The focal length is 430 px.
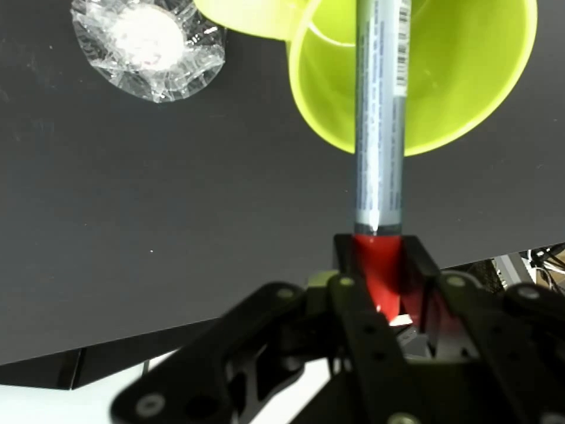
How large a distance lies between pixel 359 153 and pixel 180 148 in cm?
17.2

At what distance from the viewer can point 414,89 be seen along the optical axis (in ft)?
0.644

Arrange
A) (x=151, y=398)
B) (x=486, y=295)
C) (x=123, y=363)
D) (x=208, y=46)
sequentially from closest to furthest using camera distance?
1. (x=151, y=398)
2. (x=486, y=295)
3. (x=208, y=46)
4. (x=123, y=363)

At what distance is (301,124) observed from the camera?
11.24 inches

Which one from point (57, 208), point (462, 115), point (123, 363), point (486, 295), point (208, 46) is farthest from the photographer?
point (123, 363)

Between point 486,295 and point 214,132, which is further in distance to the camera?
point 214,132

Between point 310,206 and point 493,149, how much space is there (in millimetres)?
143

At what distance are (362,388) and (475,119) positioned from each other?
5.19 inches

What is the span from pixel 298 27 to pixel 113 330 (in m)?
0.420

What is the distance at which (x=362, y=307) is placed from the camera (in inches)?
4.31

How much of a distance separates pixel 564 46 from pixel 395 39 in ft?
0.593

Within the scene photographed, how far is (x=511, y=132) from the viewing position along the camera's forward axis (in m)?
0.301

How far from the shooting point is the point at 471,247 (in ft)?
1.314

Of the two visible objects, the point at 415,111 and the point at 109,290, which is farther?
the point at 109,290

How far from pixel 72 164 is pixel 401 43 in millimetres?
243

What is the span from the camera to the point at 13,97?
0.260 metres

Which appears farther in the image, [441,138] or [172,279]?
[172,279]

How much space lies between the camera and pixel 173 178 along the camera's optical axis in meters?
0.315

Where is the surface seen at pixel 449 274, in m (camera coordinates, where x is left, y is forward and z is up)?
(-0.051, 0.130, -0.019)

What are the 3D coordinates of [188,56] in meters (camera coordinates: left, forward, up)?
(0.048, 0.225, 0.080)

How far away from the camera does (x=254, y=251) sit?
1.257 ft

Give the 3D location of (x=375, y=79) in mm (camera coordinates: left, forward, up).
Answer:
(-31, 144, 45)

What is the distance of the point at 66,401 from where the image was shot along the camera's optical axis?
91.4 centimetres
